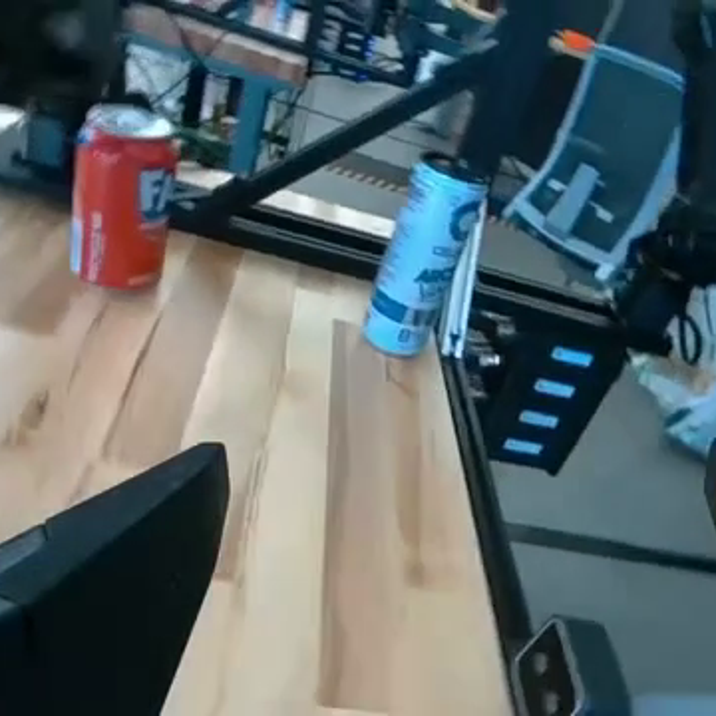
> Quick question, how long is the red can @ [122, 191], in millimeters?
130 mm
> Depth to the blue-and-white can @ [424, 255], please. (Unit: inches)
19.4 in
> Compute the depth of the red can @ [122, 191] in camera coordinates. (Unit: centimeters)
43.9 cm
